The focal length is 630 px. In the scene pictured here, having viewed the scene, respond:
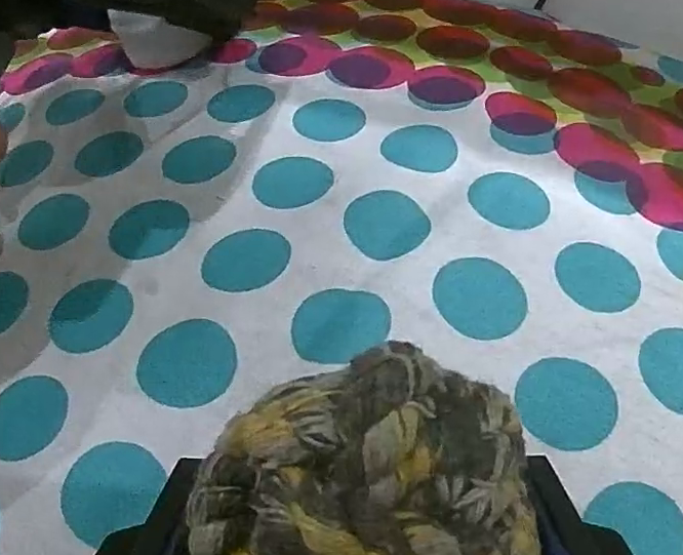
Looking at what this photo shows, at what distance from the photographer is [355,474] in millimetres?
78

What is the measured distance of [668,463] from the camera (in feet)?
0.401

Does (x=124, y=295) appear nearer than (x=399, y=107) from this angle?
Yes

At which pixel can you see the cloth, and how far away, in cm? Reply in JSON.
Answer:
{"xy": [464, 191], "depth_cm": 18.2}

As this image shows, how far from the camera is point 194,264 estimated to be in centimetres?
16.8

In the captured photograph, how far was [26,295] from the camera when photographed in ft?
0.538

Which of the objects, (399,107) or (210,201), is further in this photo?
(399,107)

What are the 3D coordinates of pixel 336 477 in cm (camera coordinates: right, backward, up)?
(-0.1, -7.8, -2.6)

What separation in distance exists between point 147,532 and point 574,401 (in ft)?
0.314

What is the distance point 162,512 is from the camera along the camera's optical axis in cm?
9.3

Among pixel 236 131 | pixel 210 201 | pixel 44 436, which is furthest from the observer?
pixel 236 131

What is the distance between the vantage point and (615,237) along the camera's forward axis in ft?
0.551

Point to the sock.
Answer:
(158, 39)

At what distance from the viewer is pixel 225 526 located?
0.083 meters

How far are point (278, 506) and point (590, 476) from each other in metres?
0.077

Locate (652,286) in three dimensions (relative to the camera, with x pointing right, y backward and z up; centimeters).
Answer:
(8.3, -15.5, -0.2)

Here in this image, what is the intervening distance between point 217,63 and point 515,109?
0.384 ft

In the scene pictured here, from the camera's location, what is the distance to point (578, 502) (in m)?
0.118

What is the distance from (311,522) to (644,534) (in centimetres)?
7.9
